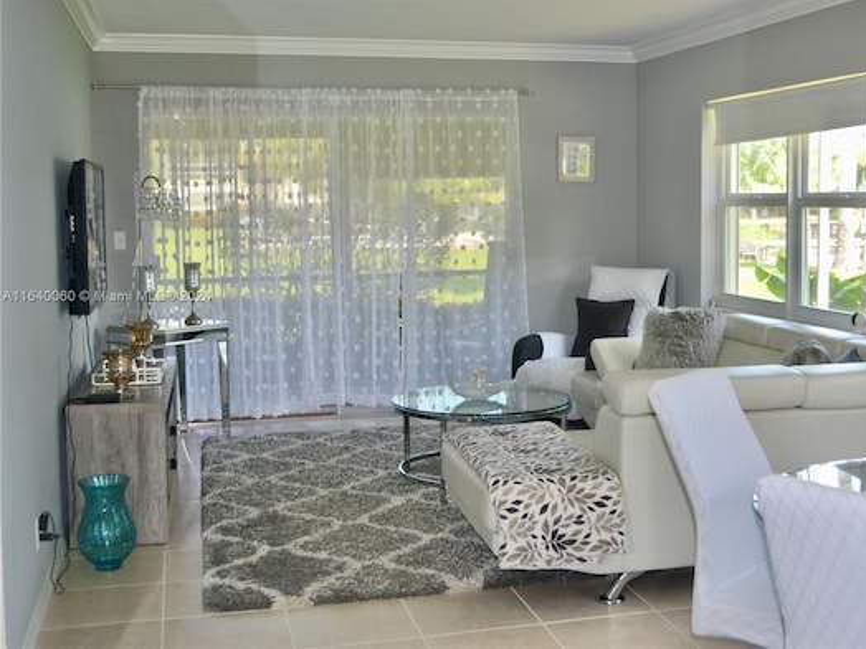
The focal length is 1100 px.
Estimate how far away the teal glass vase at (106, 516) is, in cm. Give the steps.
Edge pixels: (105, 473), (105, 571)
True size ≈ 37.1 cm
Size in pixels = 571 − 473 = 98 px
Depth = focal length × true size ÷ size in pixels = 1100 × 37.1 ÷ 98 = 416.4 cm
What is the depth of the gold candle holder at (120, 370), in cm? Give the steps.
Edge pixels: (115, 348), (121, 398)
True size ≈ 21.3 cm
Size in pixels = √((121 − 115)² + (398 − 348)²) = 50 px
Depth = focal length × true size ÷ size in pixels = 1100 × 21.3 ÷ 50 = 468.6 cm
